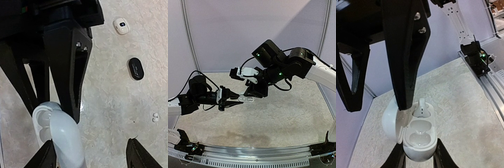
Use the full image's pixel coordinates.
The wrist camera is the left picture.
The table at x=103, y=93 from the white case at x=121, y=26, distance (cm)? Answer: 20.8 centimeters
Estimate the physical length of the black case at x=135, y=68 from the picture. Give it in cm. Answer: 6.6 centimeters
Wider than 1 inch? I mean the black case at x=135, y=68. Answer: yes
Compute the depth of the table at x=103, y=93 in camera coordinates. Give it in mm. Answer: 426 millimeters
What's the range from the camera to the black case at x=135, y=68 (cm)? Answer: 45.4 centimeters
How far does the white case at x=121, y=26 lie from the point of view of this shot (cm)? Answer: 48.0 centimeters
